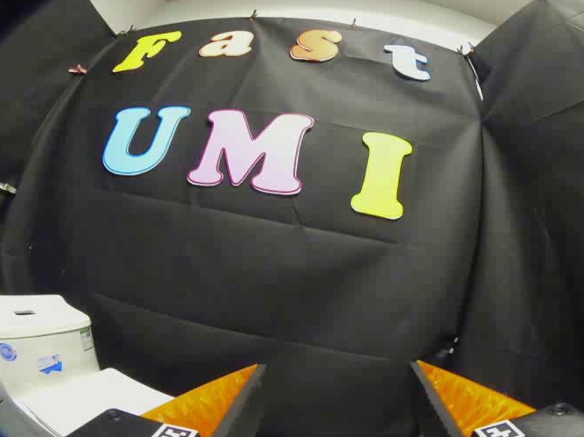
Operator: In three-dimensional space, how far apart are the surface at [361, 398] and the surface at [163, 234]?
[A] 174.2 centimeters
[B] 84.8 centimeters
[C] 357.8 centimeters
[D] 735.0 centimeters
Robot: B
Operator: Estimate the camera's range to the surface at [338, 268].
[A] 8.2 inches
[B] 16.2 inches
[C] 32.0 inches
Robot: C
